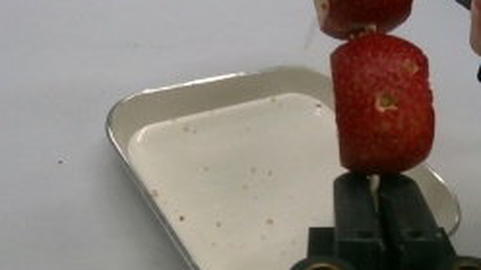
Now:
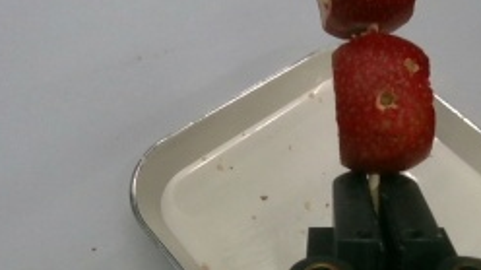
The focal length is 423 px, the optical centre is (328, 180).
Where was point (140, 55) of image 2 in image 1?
[136, 45]
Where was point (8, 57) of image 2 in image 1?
[23, 21]
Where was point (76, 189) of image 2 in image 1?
[58, 120]
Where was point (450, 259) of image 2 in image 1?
on the gripper
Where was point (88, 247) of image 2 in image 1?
[57, 161]
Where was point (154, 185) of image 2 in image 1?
[128, 125]
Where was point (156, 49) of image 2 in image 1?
[150, 44]
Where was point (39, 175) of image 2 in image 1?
[27, 104]
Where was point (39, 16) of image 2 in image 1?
[58, 2]
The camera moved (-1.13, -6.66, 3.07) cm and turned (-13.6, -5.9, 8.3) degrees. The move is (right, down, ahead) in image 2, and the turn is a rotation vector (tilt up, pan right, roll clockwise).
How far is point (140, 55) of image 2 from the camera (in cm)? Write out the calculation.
In image 1: (136, 45)
Lens distortion: small
With the camera's turn undone = (136, 45) rotated by (13.6, 5.9, -8.3) degrees = (144, -38)
Parallax in y = -38 - 55 = -93 px
Pixels from centre = -38 - 180 = -218 px
Depth = (focal length * move down - pixels from centre * move ahead) / parallax = (423 * (-6.66) - (-218) * 3.07) / (-93) = (-2817.18 - (-669.26)) / (-93) = -2147.92 / (-93) = 23.1 cm
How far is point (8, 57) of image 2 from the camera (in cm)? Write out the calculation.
In image 1: (23, 21)
Lens distortion: small
With the camera's turn undone = (23, 21) rotated by (13.6, 5.9, -8.3) degrees = (29, -42)
Parallax in y = -42 - 57 = -99 px
Pixels from centre = -42 - 180 = -222 px
Depth = (focal length * move down - pixels from centre * move ahead) / parallax = (423 * (-6.66) - (-222) * 3.07) / (-99) = (-2817.18 - (-681.54)) / (-99) = -2135.64 / (-99) = 21.6 cm
